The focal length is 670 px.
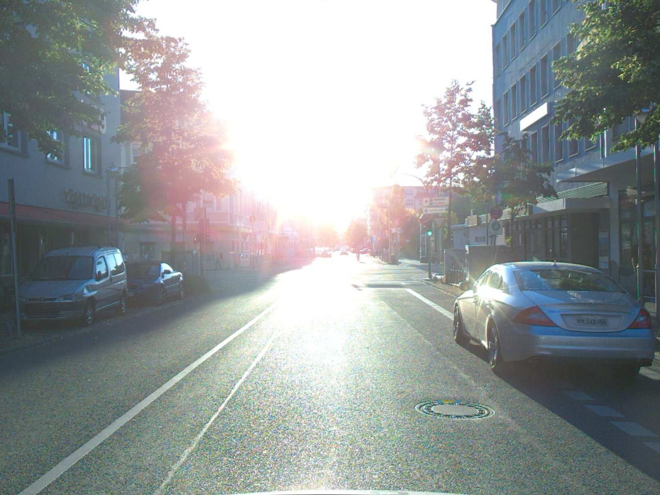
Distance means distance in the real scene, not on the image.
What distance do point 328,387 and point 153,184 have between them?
67.0ft

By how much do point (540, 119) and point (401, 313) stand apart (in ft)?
60.2

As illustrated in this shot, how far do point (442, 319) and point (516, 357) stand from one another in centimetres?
720

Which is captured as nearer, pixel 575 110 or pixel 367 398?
pixel 367 398

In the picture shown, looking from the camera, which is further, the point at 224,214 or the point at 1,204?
the point at 224,214

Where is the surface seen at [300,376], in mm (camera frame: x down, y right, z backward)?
(1481, -363, -8043)

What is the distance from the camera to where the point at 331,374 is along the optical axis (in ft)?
26.8

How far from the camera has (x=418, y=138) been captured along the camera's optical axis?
1279 inches

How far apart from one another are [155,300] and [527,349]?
585 inches

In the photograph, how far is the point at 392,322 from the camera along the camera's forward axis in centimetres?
1438

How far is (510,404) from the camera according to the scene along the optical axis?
6.87m

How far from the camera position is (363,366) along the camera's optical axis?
876 centimetres

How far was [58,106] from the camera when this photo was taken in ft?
36.2

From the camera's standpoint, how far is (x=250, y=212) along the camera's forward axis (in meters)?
73.0

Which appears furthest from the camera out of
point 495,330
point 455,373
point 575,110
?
point 575,110

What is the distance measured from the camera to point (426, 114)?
3210 centimetres

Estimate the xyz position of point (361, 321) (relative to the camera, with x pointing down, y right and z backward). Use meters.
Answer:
(1.54, 0.68, -14.40)

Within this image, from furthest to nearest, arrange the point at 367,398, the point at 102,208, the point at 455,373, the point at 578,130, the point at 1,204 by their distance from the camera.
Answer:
the point at 102,208 → the point at 1,204 → the point at 578,130 → the point at 455,373 → the point at 367,398

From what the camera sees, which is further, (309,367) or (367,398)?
(309,367)

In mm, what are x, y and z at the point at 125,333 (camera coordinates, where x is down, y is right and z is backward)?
(1639, -4116, -13327)

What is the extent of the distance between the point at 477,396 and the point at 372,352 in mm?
3195

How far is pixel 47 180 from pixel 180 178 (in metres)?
5.49

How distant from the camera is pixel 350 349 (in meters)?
10.3
